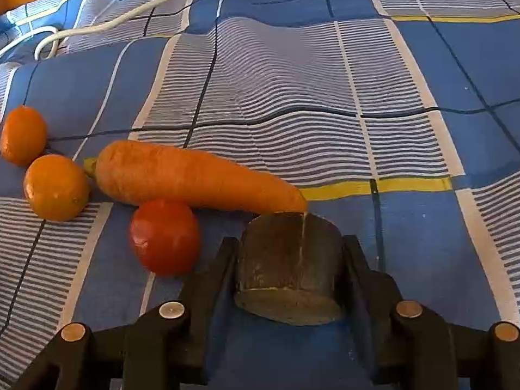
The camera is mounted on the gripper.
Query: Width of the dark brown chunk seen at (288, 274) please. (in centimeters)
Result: 3.2 centimeters.
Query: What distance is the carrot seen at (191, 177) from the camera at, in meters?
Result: 0.126 meters.
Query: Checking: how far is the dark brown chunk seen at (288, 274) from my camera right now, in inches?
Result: 3.5 inches.
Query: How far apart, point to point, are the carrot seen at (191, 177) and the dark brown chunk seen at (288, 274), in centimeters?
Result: 5.9 centimeters.
